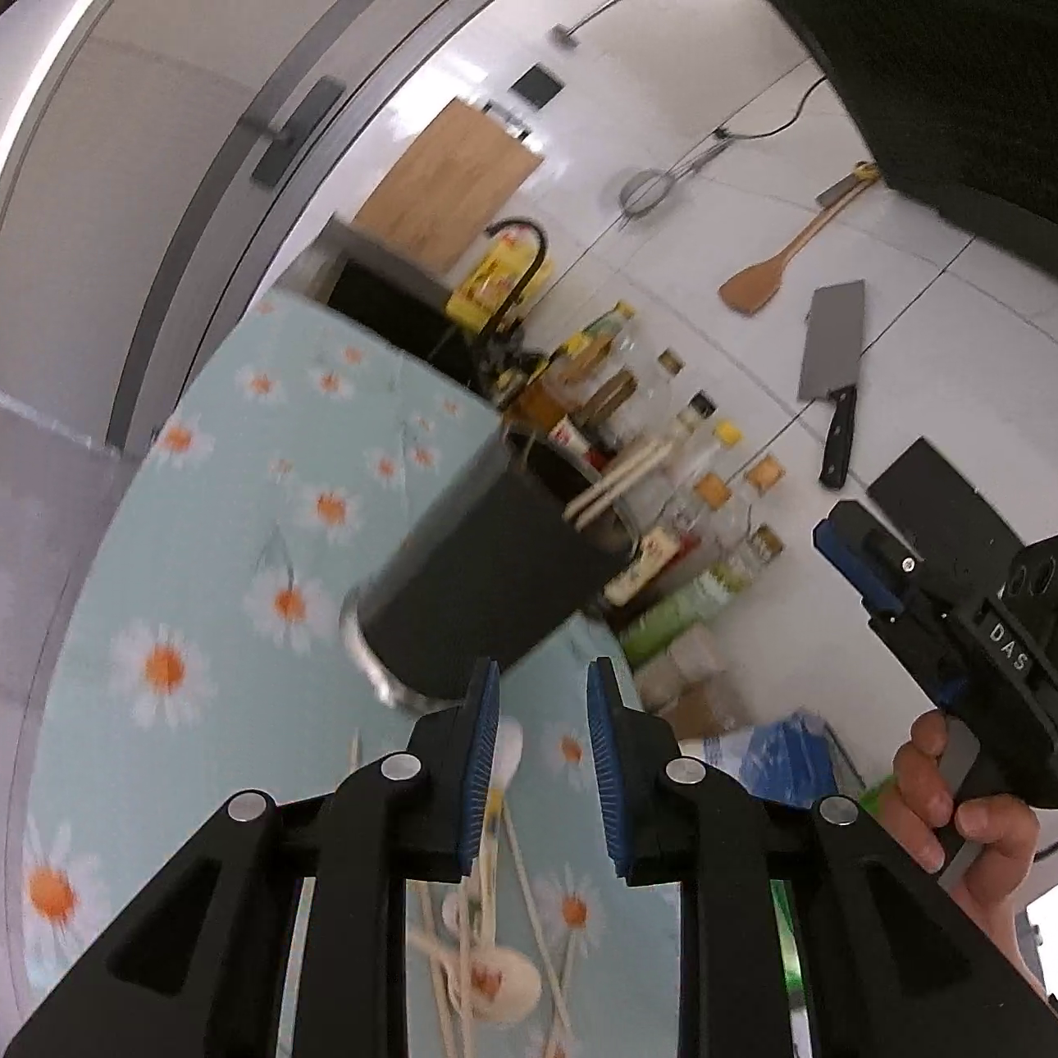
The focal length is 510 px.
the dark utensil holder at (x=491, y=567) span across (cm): 9.5
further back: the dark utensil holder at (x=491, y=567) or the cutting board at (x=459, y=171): cutting board
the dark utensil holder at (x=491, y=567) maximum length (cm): 18.8
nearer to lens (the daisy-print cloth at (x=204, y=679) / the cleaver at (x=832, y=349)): daisy-print cloth
